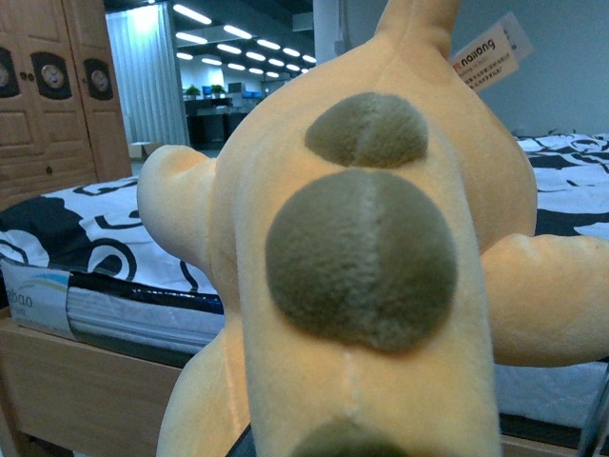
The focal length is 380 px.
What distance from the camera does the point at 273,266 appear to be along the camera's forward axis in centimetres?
9.5

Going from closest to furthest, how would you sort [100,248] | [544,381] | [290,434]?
[290,434]
[544,381]
[100,248]

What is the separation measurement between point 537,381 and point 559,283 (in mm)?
260

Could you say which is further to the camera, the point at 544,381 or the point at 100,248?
the point at 100,248

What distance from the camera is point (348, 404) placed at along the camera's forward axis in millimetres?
82

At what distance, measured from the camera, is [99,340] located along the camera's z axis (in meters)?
0.433

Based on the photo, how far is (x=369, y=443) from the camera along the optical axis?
7.9cm

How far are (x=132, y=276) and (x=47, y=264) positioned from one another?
0.129 metres

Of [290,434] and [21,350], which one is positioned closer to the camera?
[290,434]

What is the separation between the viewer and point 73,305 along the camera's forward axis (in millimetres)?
430

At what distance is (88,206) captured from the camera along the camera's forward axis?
48.6cm

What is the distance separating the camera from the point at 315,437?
8.2cm

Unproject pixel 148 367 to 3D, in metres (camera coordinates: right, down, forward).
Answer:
(-0.171, 0.149, 0.414)

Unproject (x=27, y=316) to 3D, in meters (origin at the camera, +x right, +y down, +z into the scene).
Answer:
(-0.348, 0.105, 0.470)

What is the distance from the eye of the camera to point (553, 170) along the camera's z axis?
0.613m

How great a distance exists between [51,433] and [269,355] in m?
0.599

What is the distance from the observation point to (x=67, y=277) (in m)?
0.430

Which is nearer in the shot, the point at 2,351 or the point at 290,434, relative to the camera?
the point at 290,434

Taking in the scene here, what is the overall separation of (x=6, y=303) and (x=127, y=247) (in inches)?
9.07

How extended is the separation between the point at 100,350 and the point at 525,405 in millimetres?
441

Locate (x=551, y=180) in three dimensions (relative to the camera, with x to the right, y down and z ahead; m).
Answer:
(0.371, -0.079, 0.564)

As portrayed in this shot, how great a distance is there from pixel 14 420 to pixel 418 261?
676 millimetres

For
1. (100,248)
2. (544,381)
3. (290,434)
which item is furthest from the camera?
(100,248)
